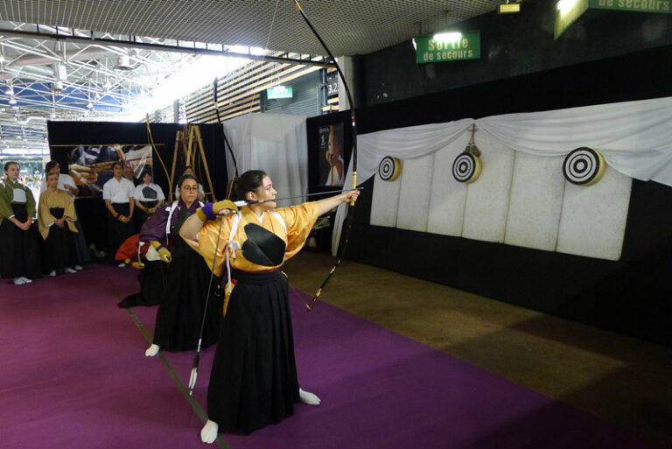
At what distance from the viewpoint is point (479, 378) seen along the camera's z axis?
2.28m

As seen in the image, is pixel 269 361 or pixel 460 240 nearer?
pixel 269 361

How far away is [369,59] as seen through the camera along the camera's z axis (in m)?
5.84

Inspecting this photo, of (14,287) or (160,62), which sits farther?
(160,62)

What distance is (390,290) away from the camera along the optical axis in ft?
13.5

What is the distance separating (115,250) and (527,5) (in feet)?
18.2

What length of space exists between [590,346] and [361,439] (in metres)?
1.82

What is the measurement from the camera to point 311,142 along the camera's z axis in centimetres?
639

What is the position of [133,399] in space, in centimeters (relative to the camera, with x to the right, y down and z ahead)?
(-104, 90, 213)

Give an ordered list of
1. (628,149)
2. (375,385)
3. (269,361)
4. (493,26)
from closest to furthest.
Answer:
(269,361) → (375,385) → (628,149) → (493,26)

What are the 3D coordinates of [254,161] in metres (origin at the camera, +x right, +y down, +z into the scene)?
(-1.19, -0.91, 5.99)

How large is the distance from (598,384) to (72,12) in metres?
5.14

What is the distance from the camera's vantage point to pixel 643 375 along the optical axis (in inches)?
90.0

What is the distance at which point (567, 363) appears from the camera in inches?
96.6

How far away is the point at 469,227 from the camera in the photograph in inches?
158

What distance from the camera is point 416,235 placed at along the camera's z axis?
460 cm

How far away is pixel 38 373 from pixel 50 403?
1.58ft

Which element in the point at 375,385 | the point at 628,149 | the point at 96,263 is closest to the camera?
the point at 375,385

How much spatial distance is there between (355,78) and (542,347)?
4.53m

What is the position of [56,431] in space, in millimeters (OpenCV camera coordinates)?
(-1265, 938, 1866)

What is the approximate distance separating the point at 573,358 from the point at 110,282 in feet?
15.0

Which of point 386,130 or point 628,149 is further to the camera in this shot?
point 386,130

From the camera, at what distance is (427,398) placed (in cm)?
208
